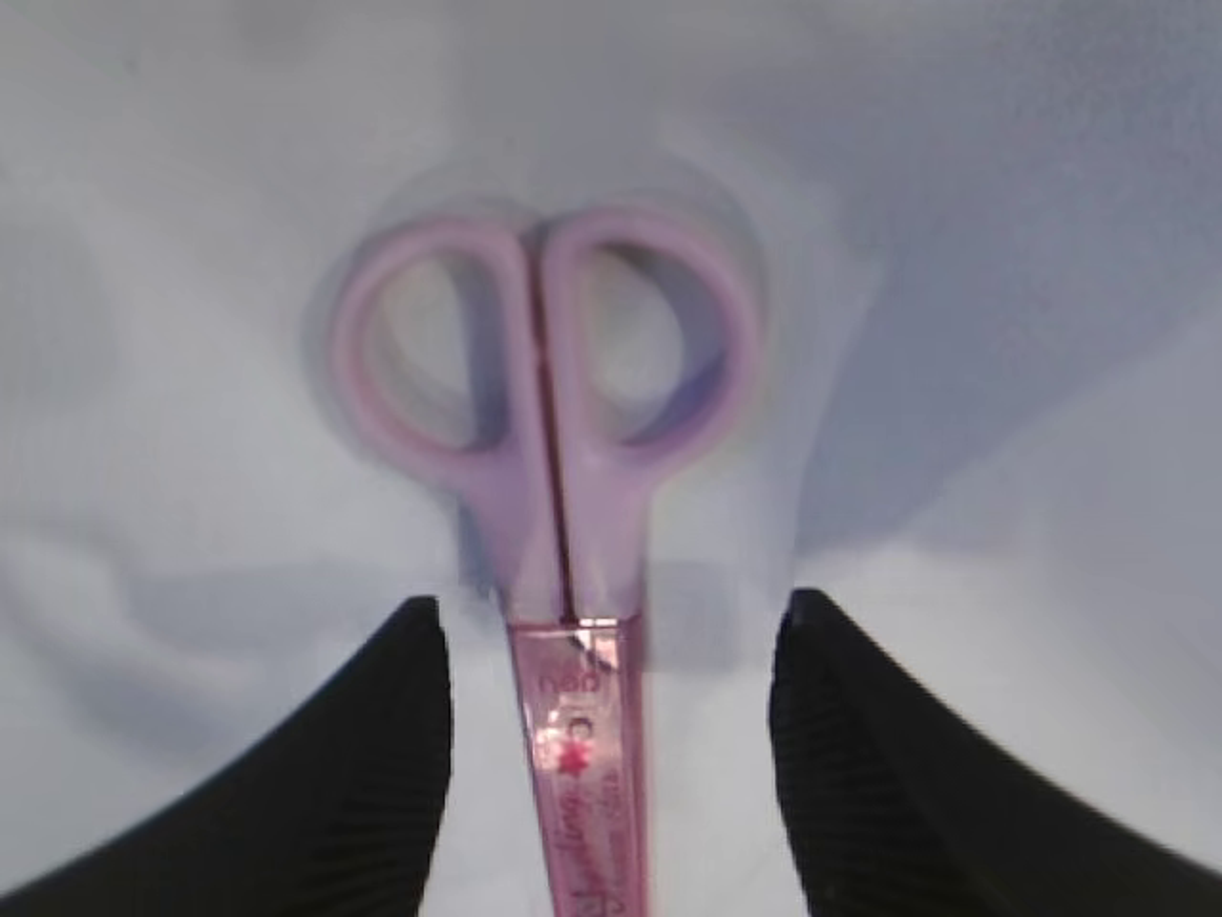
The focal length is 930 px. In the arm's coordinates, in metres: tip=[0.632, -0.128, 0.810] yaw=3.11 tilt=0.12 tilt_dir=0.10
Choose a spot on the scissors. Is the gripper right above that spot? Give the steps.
Scissors: at (550, 480)
Spot straight below the gripper: (610, 592)
Offset right in the image ~ -0.009 m
Offset up in the image ~ 0.016 m
Image right, in the arm's axes = (cos(yaw), sin(yaw)) = (cos(3.11), sin(3.11)) = (-1.000, 0.032)
Image up, in the arm's axes = (-sin(yaw), cos(yaw)) = (-0.032, -1.000)
Move = offset right * image right + offset up * image up = -0.009 * (-1.000, 0.032) + 0.016 * (-0.032, -1.000) = (0.008, -0.016) m
Target = tip + move = (0.632, -0.128) + (0.008, -0.016) = (0.640, -0.144) m
Length of the move = sqrt(0.008**2 + (-0.016)**2) = 0.018 m
Lined up (within 0.02 m)? 0.018 < 0.02, so yes
